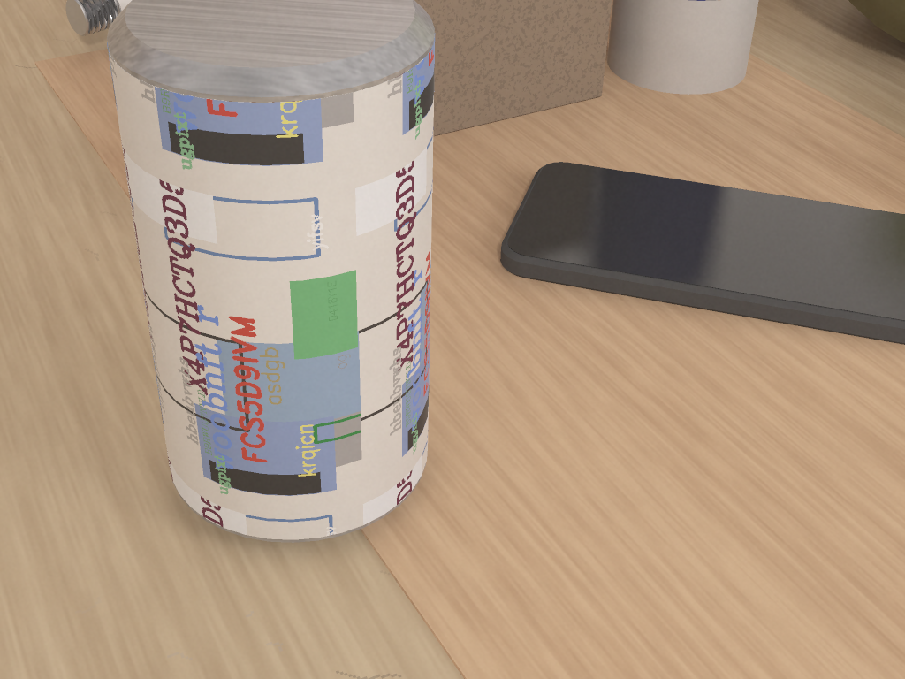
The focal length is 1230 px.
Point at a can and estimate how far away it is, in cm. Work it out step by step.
Pixel: (284, 250)
Endpoints: (140, 271), (430, 271)
Span in pixels = 430 - 140 = 290 px
Real span: about 6.3 cm
Distance from the camera = focal length * real span / span in pixels = 1230 * 6.3 / 290 = 26.7 cm
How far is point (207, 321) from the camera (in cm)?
25.6
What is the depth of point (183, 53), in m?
0.229
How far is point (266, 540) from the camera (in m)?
0.291
